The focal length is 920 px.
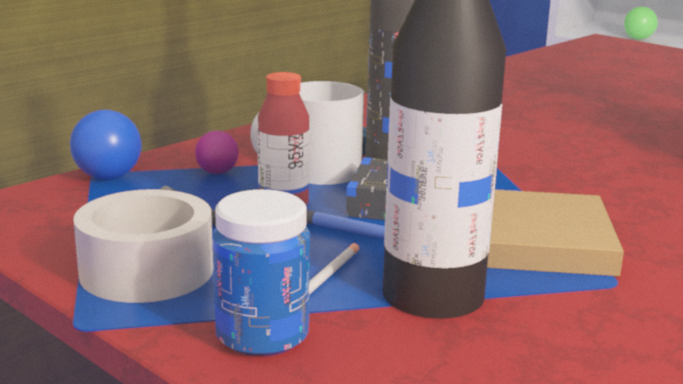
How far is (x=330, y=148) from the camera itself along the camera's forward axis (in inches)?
34.66

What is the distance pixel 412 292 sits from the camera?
0.648 meters

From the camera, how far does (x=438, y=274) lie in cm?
63.7

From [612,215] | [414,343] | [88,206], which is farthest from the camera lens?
[612,215]

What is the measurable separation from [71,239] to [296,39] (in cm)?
79.8

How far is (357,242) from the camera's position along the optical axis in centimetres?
76.7

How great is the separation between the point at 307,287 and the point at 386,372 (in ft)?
0.246

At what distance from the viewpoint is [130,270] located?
0.653 metres

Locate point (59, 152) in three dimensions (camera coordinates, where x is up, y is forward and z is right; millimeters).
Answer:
(53, 1228, -376)

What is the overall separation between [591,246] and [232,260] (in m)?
0.300

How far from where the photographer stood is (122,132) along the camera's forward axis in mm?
863

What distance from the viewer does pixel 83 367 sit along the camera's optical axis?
1.354 meters

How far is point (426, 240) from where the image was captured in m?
0.629

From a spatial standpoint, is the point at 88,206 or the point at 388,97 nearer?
the point at 88,206

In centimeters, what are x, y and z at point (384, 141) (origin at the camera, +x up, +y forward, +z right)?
(4.9, 88.1, 4.1)

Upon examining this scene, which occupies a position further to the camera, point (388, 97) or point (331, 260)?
point (388, 97)

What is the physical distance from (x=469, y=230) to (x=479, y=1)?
15.4cm
